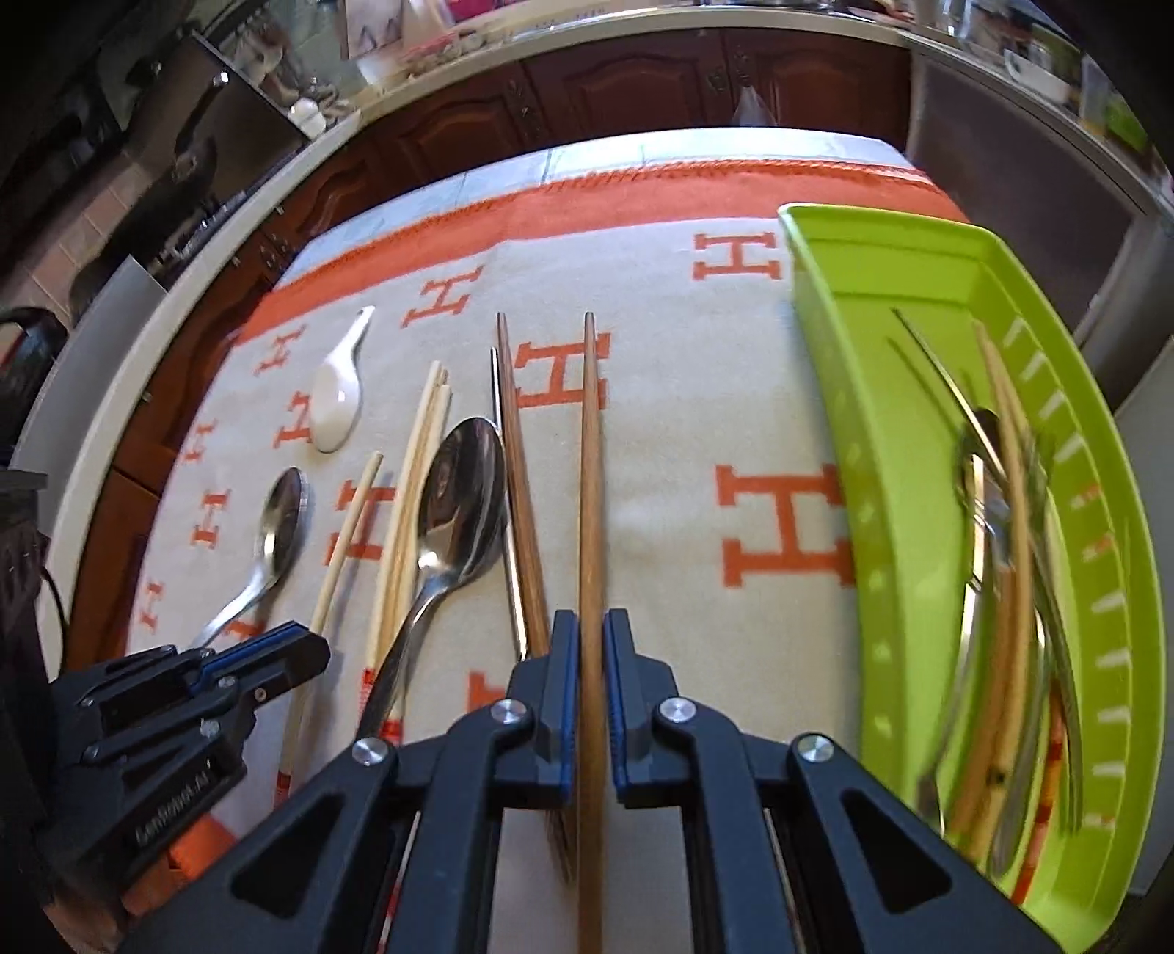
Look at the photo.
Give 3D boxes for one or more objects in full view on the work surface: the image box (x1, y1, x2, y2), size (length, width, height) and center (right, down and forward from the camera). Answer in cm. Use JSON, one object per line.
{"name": "metal spoon", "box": [357, 418, 506, 738], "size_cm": [13.0, 3.2, 2.2], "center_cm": [-5.7, 4.1, 14.9]}

